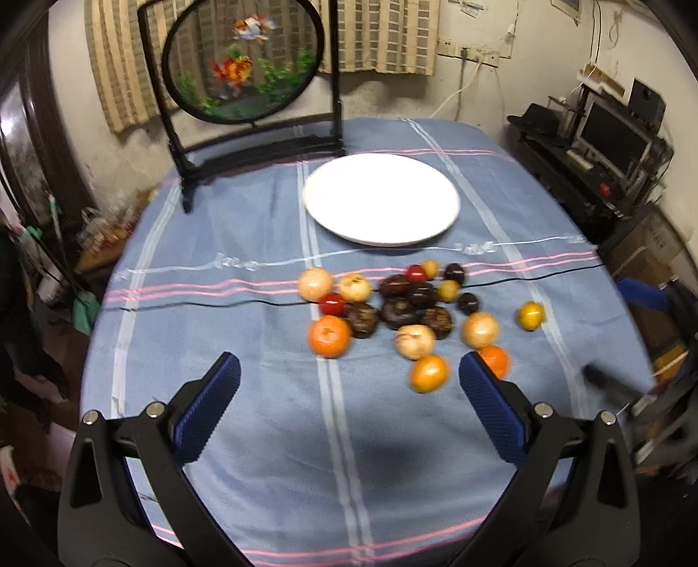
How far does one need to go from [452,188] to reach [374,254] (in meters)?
0.196

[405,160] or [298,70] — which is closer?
[298,70]

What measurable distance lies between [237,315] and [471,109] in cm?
137.5

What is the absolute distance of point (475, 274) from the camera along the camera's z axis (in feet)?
1.165

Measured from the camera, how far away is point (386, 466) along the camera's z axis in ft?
0.699

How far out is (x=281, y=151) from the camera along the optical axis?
0.509m

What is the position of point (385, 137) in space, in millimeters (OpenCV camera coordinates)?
(90, -339, 587)

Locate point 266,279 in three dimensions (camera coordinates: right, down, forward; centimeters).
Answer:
(-11.3, 0.4, 35.9)

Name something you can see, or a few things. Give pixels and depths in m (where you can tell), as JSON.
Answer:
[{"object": "thin black cable", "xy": [203, 305]}, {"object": "orange", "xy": [330, 336], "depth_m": 0.277}, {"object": "empty white plate", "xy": [382, 203], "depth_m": 0.448}, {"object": "monitor", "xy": [611, 135]}]

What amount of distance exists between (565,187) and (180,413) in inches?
50.31

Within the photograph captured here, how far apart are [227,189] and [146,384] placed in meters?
0.399

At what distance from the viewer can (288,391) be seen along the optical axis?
26.6 centimetres

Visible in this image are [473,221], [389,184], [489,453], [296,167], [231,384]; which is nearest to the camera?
[231,384]

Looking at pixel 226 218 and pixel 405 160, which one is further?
pixel 405 160

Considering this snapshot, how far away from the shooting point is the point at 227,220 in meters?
0.432

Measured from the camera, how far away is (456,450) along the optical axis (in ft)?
0.712

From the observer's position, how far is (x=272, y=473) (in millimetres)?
207

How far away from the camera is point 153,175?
1.030 metres
